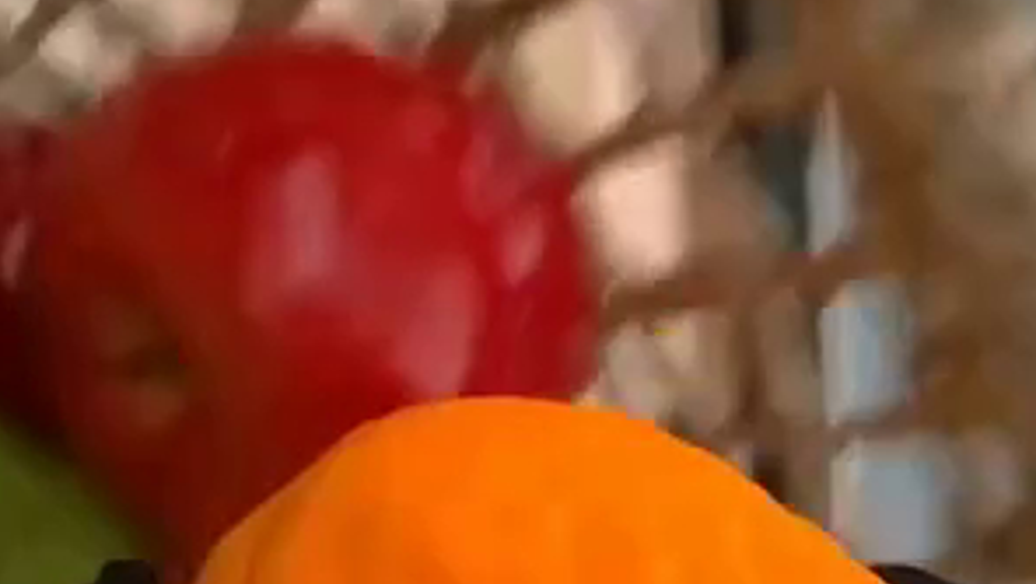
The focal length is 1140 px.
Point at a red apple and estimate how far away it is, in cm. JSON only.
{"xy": [309, 260], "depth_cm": 11.8}
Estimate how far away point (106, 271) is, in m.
0.13
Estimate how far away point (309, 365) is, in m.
0.12
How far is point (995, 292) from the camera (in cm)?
12.5
